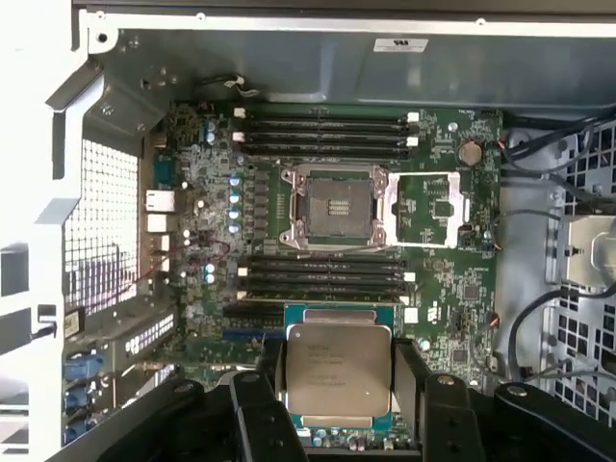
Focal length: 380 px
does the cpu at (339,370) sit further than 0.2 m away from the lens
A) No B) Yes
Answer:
A)
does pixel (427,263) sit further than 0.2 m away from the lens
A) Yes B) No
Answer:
A)
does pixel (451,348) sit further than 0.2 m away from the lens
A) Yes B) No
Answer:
A)
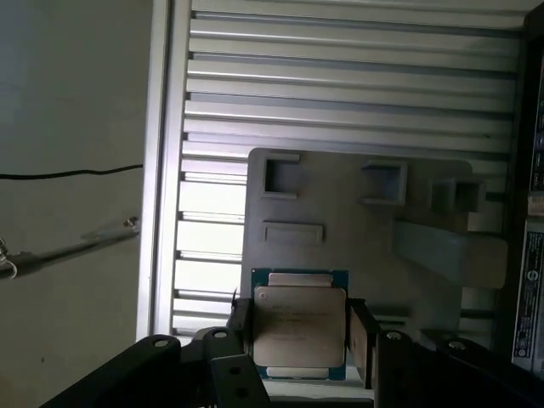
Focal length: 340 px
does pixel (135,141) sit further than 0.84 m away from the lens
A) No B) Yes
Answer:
B)
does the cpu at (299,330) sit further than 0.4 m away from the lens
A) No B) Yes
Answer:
A)
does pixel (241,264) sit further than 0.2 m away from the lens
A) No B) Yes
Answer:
B)
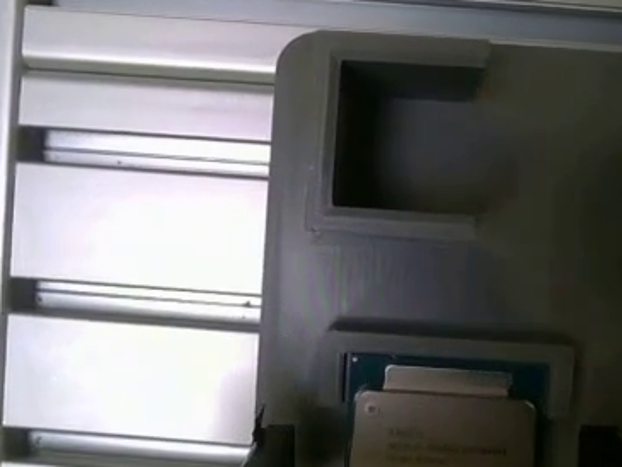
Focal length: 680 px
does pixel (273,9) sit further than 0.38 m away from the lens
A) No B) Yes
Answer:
A)
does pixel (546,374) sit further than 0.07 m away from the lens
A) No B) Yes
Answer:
B)
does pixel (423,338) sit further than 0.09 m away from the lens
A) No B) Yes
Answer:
B)
